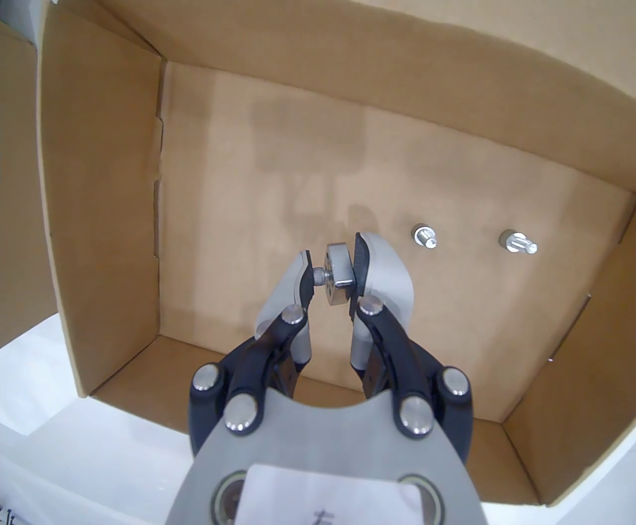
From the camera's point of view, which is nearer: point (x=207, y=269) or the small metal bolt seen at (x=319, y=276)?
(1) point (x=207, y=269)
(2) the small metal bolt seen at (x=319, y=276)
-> 2
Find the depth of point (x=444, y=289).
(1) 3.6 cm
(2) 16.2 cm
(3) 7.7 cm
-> 2
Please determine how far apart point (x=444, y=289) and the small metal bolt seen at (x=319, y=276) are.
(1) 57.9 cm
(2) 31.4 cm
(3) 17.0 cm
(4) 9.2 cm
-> 4
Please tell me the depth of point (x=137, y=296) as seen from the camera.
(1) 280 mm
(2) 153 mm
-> 2
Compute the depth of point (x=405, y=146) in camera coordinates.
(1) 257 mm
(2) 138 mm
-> 2
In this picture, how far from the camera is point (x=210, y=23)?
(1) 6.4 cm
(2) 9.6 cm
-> 2
